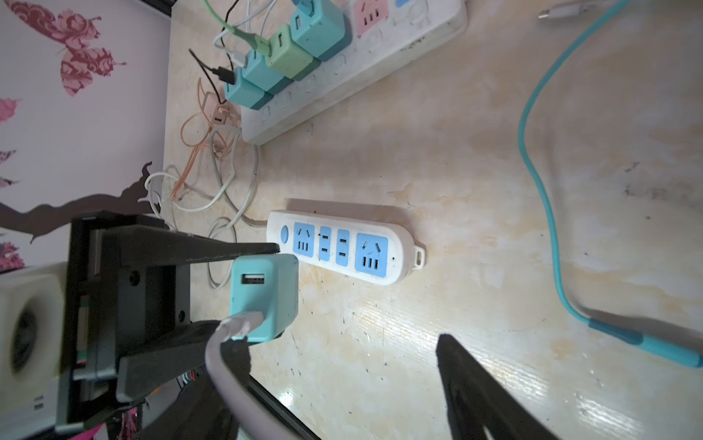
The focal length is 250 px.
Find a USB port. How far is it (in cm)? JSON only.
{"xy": [250, 278], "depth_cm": 12.9}
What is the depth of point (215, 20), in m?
0.494
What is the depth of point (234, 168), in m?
0.421
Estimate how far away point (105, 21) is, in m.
0.600
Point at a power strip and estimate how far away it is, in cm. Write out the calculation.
Position in the image: (372, 251)
Endpoints: (342, 273), (349, 218)
Size in the image = sqrt((349 - 342)^2 + (273 - 218)^2) = 55 px
True size ≈ 5.2 cm
Depth = focal length * true size / size in the image = 250 * 5.2 / 55 = 23.6 cm
